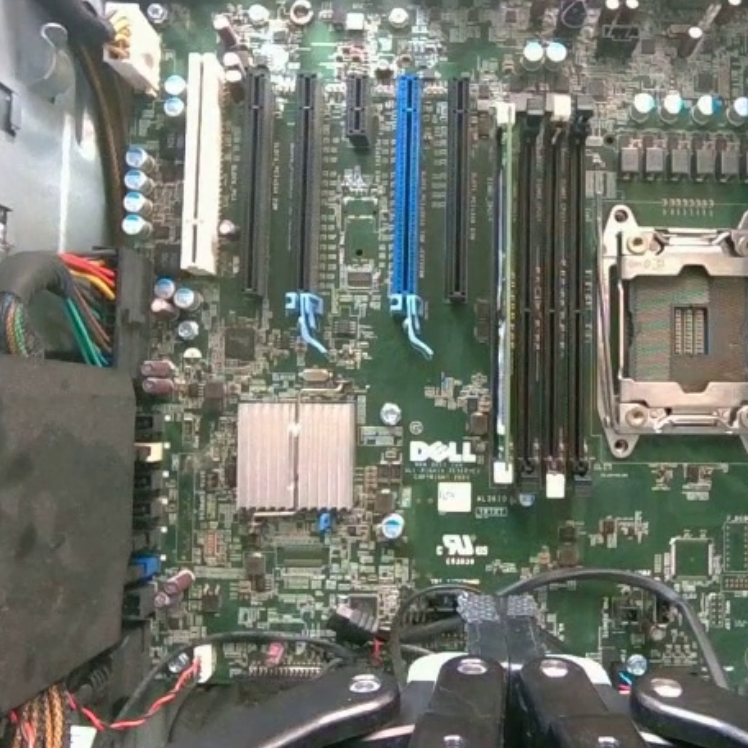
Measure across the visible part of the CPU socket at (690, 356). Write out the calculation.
True span ≈ 8.4 cm
Edge pixels: (690, 433), (692, 228)
Span in the image = sqrt((692 - 690)^2 + (433 - 228)^2) = 205 px
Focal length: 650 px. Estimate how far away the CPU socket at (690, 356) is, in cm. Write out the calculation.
Depth = focal length * true span / span in the image = 650 * 8.4 / 205 = 26.6 cm
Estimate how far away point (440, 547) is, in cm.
25.9
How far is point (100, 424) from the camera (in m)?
0.212
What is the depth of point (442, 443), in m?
0.260
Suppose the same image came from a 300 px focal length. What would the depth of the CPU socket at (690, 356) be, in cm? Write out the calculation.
Depth = focal length * true span / span in the image = 300 * 8.4 / 205 = 12.3 cm
